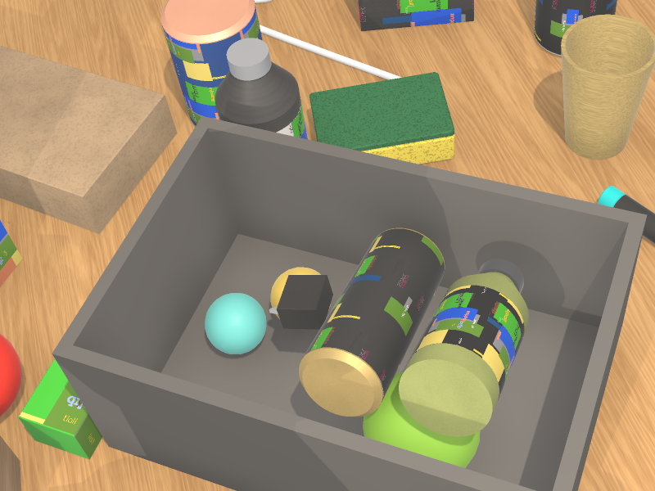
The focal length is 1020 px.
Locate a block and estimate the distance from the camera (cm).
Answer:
(304,302), 63.9 cm

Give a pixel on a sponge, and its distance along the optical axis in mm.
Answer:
(388, 119), 799 mm

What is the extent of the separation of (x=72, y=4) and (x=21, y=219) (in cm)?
26.8

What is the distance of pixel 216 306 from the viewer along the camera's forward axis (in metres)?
0.694

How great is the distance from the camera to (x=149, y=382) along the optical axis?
0.572m

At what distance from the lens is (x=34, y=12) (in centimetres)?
98.2

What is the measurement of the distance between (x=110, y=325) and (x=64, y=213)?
202 mm

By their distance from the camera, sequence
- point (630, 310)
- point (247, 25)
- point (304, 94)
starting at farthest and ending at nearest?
1. point (304, 94)
2. point (247, 25)
3. point (630, 310)

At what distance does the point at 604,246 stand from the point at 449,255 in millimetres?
112

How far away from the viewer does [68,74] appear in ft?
2.790

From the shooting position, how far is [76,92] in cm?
83.6

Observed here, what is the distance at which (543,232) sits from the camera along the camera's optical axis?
0.642 meters

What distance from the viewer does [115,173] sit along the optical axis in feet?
2.610

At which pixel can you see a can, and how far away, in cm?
[372,324], 60.1 cm

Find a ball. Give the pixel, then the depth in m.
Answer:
[235,323], 0.685 m

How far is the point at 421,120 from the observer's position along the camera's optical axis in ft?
2.604

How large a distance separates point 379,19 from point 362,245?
26.6 cm

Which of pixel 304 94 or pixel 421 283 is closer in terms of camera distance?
pixel 421 283

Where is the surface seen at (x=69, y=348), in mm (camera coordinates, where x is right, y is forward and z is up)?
(-150, 592, -60)

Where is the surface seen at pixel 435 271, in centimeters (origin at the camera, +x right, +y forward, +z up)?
(7.0, 66.4, -1.7)

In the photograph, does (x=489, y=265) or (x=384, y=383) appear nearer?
(x=384, y=383)
